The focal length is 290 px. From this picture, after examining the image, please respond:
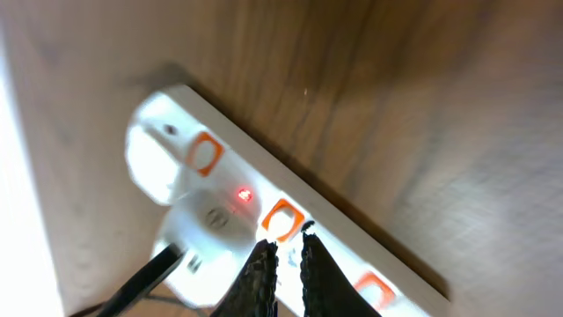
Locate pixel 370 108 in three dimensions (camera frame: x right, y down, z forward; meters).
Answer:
(0.039, -0.021, 0.121)

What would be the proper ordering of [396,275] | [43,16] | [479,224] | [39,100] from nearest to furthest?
[479,224], [396,275], [43,16], [39,100]

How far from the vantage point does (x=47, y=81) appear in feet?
0.861

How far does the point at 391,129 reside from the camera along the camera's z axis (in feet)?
0.395

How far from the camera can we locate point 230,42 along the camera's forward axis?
0.142m

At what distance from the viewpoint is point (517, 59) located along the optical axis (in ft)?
0.294

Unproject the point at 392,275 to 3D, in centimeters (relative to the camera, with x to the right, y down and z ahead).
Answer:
(5.5, 5.7, 13.8)

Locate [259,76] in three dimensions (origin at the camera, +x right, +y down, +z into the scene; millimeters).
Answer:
(-9, -40, 142)

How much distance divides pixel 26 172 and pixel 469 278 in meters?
0.529

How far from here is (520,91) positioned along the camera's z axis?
0.302ft

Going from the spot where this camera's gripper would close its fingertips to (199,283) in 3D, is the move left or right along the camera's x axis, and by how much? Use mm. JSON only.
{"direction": "left", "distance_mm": 40}

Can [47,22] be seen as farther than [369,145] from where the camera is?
Yes

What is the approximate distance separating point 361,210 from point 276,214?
44 millimetres

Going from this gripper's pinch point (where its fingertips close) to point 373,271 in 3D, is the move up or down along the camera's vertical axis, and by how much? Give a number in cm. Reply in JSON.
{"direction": "down", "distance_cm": 2.0}

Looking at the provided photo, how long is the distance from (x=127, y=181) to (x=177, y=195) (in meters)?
0.125

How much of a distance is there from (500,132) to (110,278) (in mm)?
524

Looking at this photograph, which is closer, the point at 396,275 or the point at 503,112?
the point at 503,112

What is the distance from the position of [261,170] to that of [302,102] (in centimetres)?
3.9

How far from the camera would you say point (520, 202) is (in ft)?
0.348

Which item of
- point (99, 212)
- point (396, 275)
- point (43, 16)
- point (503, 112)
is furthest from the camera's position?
point (99, 212)

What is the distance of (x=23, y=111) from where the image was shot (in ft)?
1.069

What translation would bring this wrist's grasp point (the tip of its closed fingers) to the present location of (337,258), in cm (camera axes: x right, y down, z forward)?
(2.9, 1.5, 4.7)

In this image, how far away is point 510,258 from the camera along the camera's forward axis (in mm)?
117

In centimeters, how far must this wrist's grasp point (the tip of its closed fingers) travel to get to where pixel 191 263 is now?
6.0

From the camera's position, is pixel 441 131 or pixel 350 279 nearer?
pixel 441 131

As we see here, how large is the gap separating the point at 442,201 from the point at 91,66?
0.246 metres

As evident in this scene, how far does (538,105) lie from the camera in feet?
0.299
